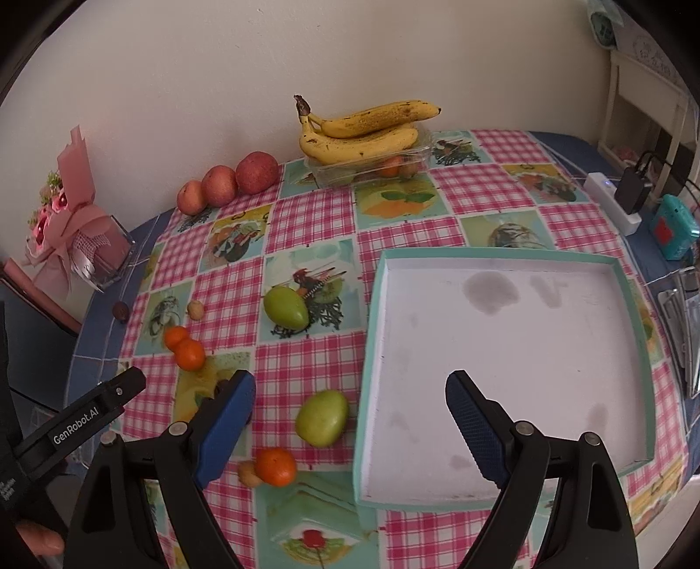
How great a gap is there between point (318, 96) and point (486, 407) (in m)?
0.501

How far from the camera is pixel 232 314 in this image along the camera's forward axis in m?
0.309

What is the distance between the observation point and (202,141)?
410 millimetres

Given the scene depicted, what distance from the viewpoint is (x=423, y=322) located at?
0.247m

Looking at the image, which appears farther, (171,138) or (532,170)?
(171,138)

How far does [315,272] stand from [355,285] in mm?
52

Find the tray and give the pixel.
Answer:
(583, 321)

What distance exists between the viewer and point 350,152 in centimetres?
31.9

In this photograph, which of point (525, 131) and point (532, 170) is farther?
point (525, 131)

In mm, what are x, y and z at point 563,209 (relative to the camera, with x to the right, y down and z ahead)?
(293, -125, 263)

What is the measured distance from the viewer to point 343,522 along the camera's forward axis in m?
0.169

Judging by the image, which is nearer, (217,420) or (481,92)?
(217,420)

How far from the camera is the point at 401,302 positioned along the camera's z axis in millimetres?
263

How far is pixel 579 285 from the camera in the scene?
0.219 metres

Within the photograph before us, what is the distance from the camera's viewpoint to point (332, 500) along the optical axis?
0.599 feet

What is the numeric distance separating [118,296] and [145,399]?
0.290 metres

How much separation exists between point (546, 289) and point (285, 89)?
497 millimetres

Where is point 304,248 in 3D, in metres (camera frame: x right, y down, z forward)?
(-0.055, -0.065, 0.327)
